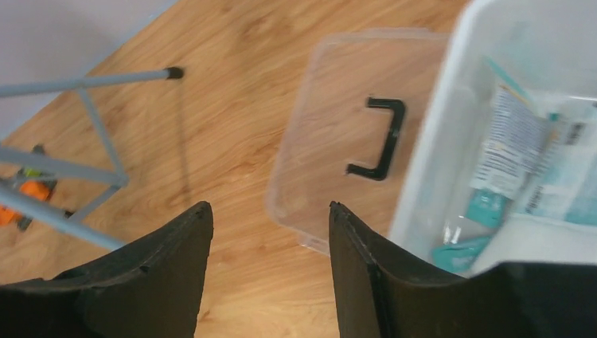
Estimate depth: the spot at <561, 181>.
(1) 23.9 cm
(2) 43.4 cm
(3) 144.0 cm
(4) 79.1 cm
(1)
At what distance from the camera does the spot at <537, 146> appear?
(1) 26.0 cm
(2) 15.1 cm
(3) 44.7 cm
(1)
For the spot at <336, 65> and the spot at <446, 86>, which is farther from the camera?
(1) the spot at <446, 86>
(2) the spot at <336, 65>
(2)
